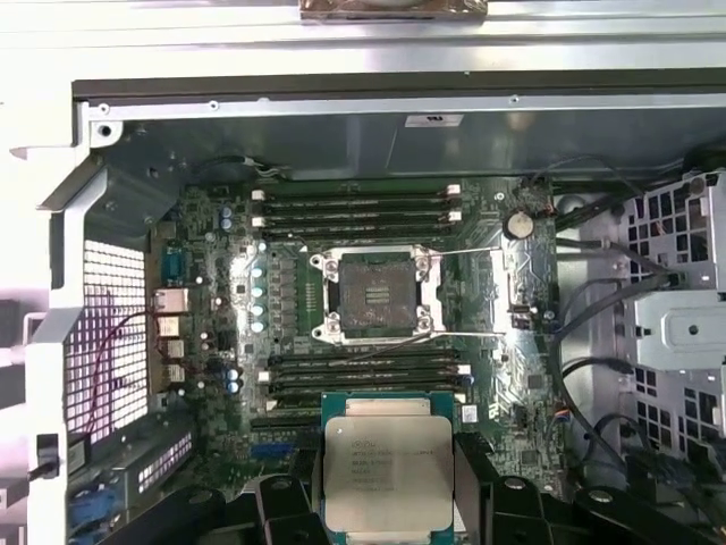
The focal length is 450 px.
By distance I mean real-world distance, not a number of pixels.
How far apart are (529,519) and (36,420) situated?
206 mm

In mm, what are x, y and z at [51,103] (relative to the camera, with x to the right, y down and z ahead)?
(-141, -79, 201)

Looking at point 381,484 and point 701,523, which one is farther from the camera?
point 701,523

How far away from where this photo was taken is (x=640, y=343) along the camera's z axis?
0.889 feet

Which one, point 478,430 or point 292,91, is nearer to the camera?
point 292,91

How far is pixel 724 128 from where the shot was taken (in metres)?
0.256

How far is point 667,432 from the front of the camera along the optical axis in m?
0.323

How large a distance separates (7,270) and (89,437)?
0.756 feet

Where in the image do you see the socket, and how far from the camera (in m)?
[378,295], 0.348 m

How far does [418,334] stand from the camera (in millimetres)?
348

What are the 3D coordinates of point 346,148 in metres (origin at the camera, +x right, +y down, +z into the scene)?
(-0.010, -0.081, 0.281)

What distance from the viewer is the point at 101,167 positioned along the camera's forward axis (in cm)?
21.5

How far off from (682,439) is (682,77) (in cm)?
24.0

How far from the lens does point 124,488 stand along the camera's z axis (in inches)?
9.26

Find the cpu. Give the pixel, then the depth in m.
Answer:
[389, 471], 0.145 m

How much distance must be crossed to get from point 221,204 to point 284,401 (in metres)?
0.160

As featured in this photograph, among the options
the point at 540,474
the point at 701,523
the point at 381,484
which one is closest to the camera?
the point at 381,484

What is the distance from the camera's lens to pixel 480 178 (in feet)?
1.171

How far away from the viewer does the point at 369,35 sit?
1.251 feet
